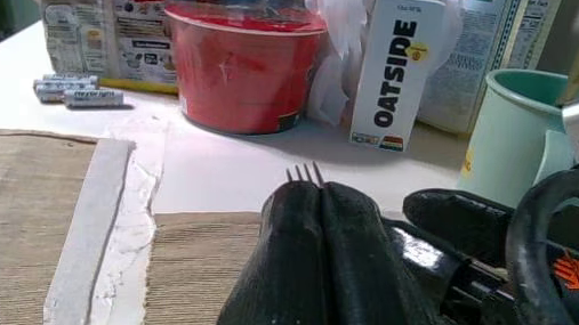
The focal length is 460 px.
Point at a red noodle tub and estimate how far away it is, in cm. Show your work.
Position in the image: (243, 58)
Opposite edges: (176, 65), (308, 74)
Size in the image = √((308 - 176)² + (74 - 65)²) = 132 px
Real size ≈ 10.4 cm
Depth = focal length · real size / size in the image = 460 · 10.4 / 132 = 36.2 cm
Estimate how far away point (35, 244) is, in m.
0.222
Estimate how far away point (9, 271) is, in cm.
20.4
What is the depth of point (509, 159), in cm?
26.9
